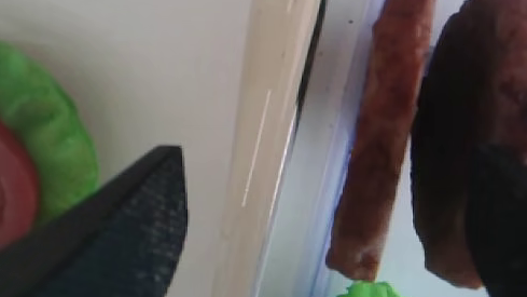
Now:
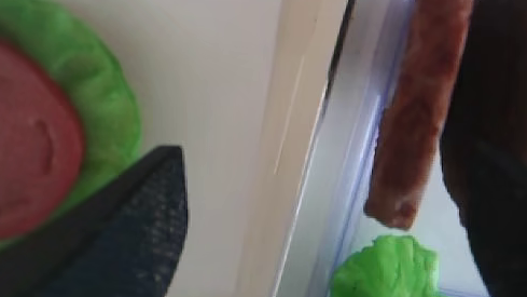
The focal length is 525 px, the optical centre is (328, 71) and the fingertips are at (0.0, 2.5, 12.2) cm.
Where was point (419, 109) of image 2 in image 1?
[377, 154]
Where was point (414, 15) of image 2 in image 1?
[371, 53]
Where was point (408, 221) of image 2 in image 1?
[372, 273]
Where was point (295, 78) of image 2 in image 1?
[261, 117]
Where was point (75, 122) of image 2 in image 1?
[29, 170]
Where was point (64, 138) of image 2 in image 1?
[17, 188]
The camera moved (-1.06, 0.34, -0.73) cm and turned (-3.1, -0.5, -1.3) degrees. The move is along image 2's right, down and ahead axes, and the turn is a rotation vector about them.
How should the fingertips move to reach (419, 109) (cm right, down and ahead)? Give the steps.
Same point in image 1: (377, 154)
Lens distortion: small
Without the rotation = (377, 154) rotated by (3.1, 0.5, 1.3) degrees = (380, 126)
Shift in x = 380 - 419 = -39 px
Pixels from centre = 380 - 328 = 52 px
Depth = (focal length * move right - pixels from centre * move ahead) / shift = (525 * (-1.06) - 52 * (-0.73)) / (-39) = (-556.5 - (-37.96)) / (-39) = -518.54 / (-39) = 13.3 cm
Right of the camera = (x - centre x) * depth / focal length = (419 - 328) * 13.3 / 525 = 2.3 cm
Down from the camera = (y - centre y) * depth / focal length = (109 - 71) * 13.3 / 525 = 1.0 cm
From the fingertips = (right, down, depth) - fingertips = (2.3, 1.0, 13.3) - (0.0, 2.5, 12.2) = (2.3, -1.5, 1.1) cm
Would closing now pinch that exact spot? no
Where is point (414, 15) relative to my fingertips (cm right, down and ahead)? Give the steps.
Same point in image 1: (371, 53)
Lens distortion: small
Without the rotation = (371, 53) rotated by (3.1, 0.5, 1.3) degrees = (376, 25)
Shift in x = 376 - 414 = -38 px
Pixels from centre = 376 - 328 = 48 px
Depth = (focal length * move right - pixels from centre * move ahead) / shift = (525 * (-1.06) - 48 * (-0.73)) / (-38) = (-556.5 - (-35.04)) / (-38) = -521.46 / (-38) = 13.7 cm
Right of the camera = (x - centre x) * depth / focal length = (414 - 328) * 13.7 / 525 = 2.2 cm
Down from the camera = (y - centre y) * depth / focal length = (15 - 71) * 13.7 / 525 = -1.5 cm
From the fingertips = (right, down, depth) - fingertips = (2.2, -1.5, 13.7) - (0.0, 2.5, 12.2) = (2.2, -4.0, 1.5) cm
Would closing now pinch that exact spot? no
